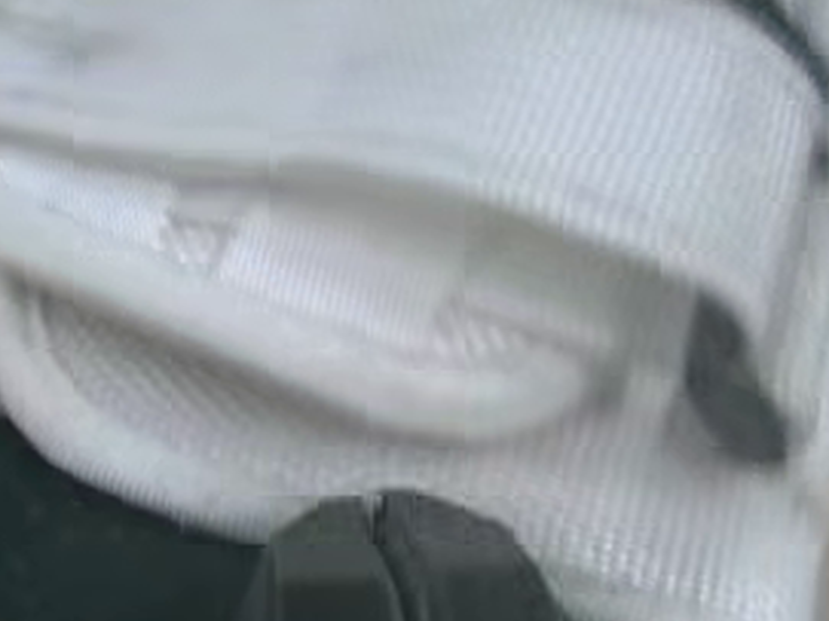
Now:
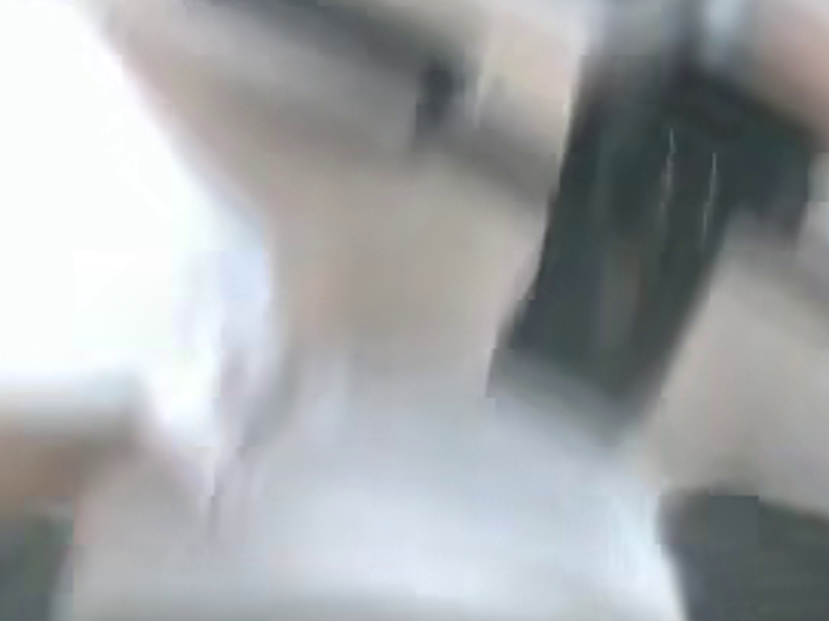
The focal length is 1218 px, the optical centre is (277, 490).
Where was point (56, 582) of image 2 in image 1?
moved
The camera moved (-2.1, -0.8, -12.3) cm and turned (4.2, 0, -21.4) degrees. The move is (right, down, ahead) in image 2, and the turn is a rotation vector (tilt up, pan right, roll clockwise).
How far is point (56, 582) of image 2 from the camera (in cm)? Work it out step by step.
Match in image 1: it moved, so can't triangulate
Depth ~ 9.5 cm
